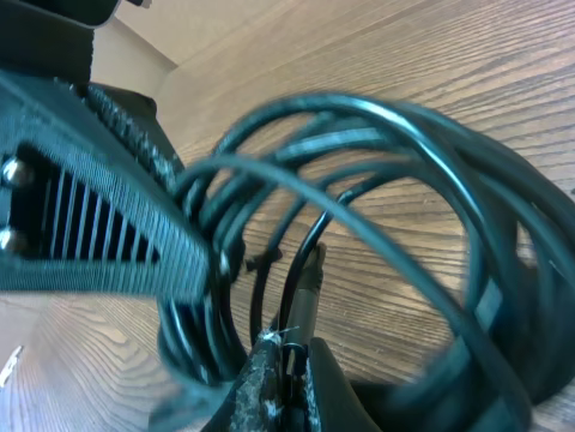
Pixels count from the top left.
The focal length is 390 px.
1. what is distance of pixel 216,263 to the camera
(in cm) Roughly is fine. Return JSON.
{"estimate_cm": 10}
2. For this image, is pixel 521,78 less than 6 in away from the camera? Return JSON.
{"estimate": false}
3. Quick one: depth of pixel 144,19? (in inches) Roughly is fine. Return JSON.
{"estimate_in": 31}
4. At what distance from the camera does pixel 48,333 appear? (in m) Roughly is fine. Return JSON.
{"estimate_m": 0.71}
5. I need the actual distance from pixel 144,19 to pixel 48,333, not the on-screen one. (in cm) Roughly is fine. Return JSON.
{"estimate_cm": 63}
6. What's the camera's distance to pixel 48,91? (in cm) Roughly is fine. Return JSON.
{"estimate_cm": 11}
